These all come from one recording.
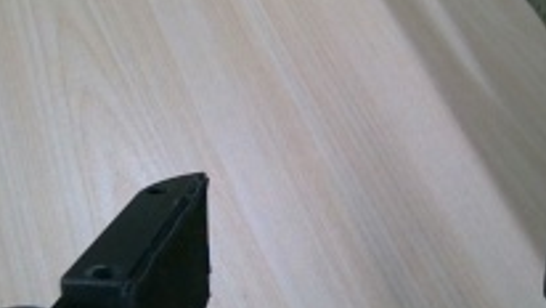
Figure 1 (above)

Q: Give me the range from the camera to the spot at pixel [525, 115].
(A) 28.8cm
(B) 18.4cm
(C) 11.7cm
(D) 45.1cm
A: (B)
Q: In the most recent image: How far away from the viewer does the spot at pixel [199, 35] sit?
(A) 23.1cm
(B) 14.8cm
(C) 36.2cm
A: (A)
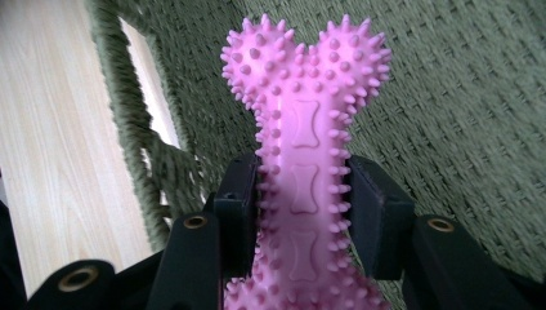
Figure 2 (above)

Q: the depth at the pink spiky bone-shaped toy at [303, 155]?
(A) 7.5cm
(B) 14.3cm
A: (A)
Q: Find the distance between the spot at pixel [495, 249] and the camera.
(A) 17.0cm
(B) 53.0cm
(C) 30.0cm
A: (A)
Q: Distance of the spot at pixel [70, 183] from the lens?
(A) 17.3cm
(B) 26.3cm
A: (B)
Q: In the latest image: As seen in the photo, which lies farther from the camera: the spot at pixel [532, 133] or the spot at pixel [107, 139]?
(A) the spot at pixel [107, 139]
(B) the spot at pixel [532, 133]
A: (A)
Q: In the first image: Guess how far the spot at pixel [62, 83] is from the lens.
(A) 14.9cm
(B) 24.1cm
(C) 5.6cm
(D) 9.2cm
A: (B)
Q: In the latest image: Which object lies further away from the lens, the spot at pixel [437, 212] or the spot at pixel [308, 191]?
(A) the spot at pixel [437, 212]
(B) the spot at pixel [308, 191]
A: (A)
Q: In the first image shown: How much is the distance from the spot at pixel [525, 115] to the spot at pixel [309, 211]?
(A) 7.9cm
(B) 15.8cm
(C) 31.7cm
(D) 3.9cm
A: (A)
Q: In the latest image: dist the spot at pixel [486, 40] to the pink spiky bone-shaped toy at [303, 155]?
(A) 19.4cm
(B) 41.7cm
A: (A)
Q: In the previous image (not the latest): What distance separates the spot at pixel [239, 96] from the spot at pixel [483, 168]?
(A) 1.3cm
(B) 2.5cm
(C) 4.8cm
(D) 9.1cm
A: (D)
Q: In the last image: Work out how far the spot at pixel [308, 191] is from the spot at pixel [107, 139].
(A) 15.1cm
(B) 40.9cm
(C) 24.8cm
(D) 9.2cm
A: (C)
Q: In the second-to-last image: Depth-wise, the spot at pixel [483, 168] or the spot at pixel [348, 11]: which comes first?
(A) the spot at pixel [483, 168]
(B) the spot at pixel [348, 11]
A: (A)
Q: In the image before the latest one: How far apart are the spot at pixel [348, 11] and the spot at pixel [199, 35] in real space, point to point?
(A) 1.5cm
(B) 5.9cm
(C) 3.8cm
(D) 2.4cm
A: (B)
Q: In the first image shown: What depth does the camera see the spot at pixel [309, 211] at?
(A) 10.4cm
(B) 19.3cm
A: (B)
